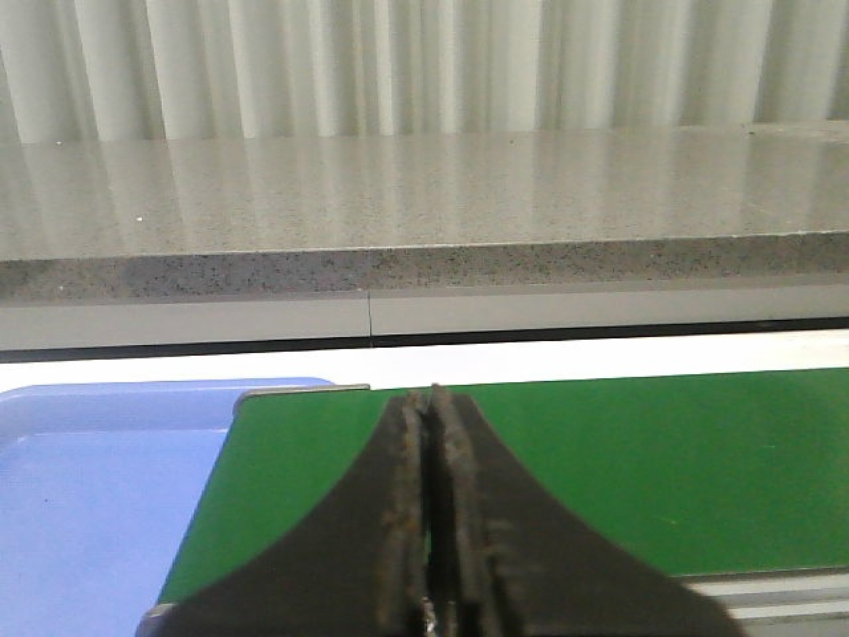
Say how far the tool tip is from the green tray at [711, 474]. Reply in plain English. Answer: The green tray at [711, 474] is 23.4 cm away.
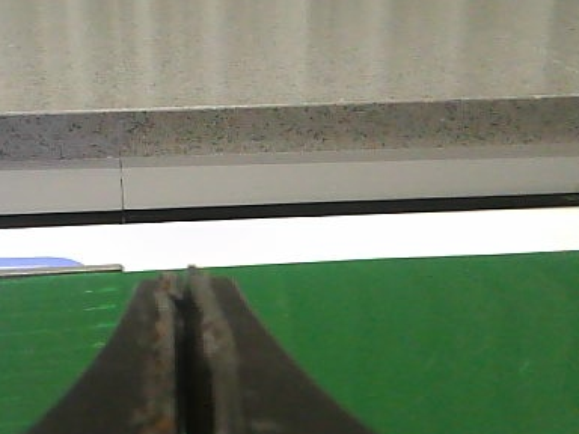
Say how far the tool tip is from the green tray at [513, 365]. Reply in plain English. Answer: The green tray at [513, 365] is 23.7 cm away.
